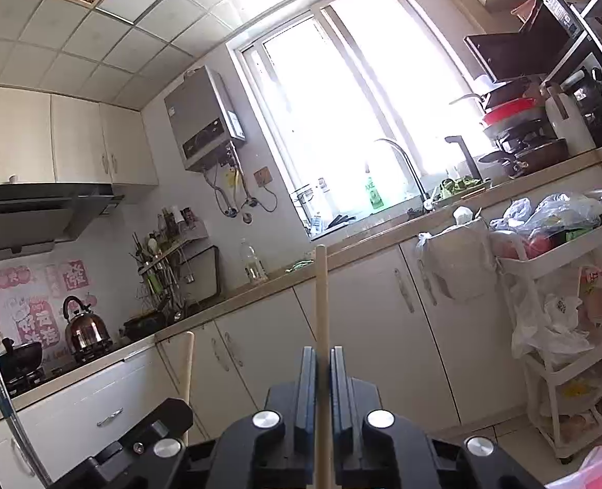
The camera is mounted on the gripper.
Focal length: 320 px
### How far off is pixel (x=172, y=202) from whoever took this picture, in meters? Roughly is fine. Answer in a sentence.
The camera is separated from pixel (x=172, y=202) by 1.85 meters.

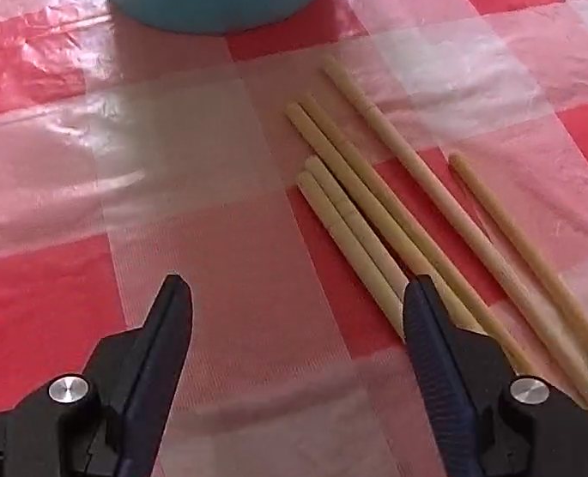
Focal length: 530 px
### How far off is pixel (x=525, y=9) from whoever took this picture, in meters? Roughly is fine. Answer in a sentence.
The camera is separated from pixel (x=525, y=9) by 0.21 meters.

